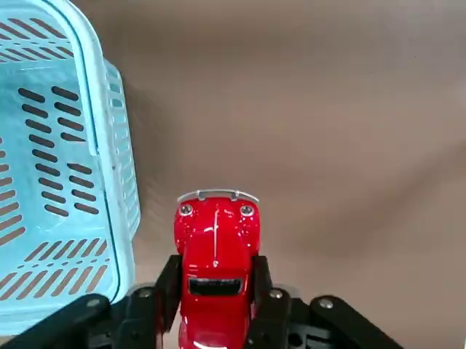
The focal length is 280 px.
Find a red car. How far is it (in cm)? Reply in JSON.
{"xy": [217, 222], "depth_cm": 13.8}
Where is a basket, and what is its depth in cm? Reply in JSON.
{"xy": [70, 216], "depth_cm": 44.4}
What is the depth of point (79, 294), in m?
0.324
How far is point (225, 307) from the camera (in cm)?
12.7
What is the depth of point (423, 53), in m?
0.418
